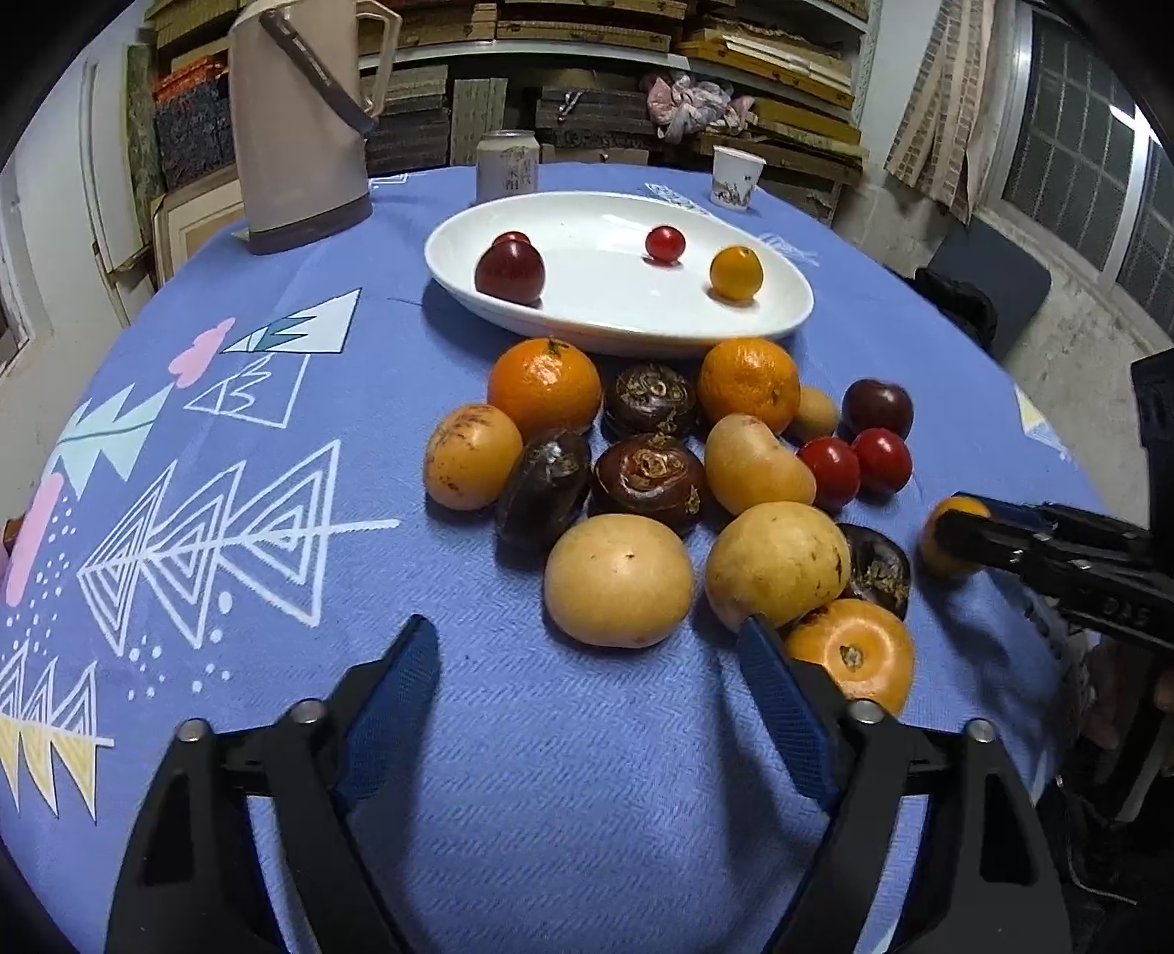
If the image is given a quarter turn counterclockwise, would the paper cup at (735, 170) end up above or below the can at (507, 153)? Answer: above
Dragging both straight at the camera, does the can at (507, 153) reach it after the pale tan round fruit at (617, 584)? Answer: yes
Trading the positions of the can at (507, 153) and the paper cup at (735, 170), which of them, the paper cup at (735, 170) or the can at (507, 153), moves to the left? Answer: the paper cup
